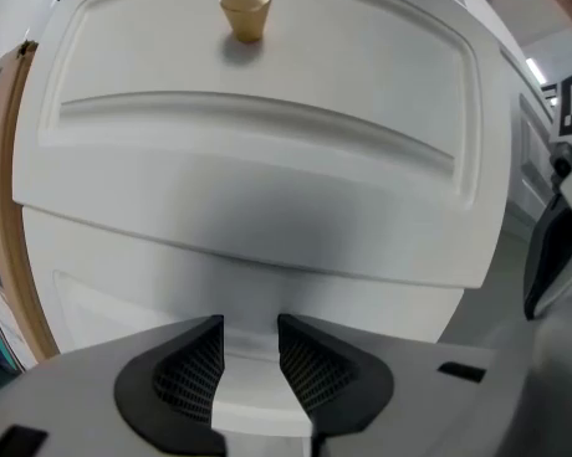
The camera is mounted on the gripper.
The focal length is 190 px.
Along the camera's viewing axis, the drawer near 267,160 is 76 millimetres out.
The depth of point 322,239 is 86 millimetres.
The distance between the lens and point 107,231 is 82 millimetres.
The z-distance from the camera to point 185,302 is 98 millimetres.
